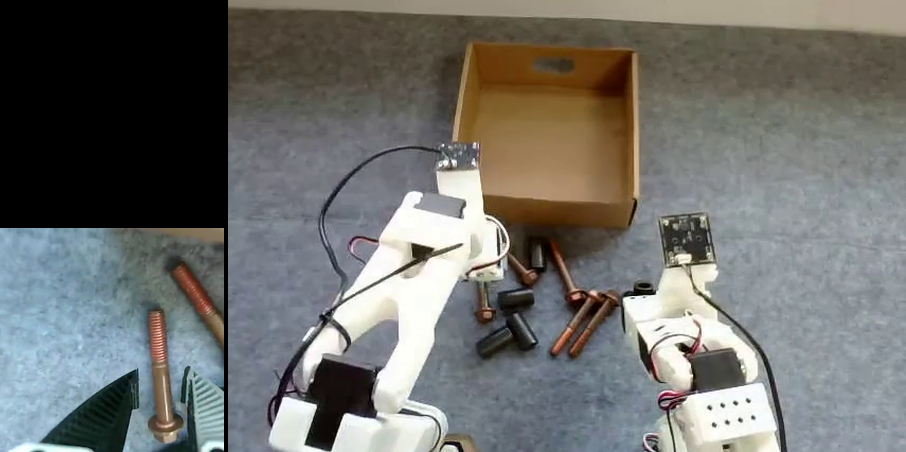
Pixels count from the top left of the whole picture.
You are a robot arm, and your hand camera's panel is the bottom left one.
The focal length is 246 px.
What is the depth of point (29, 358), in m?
0.13
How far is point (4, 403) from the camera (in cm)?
13.8
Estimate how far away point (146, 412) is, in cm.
14.1
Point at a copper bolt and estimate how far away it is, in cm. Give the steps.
Location: (157, 335)
Endpoints: (165, 325), (165, 443)
Span in the image = 443 − 325 = 118 px
Actual span ≈ 6.2 cm
Depth = focal length × actual span ÷ span in the image = 246 × 6.2 ÷ 118 = 12.9 cm
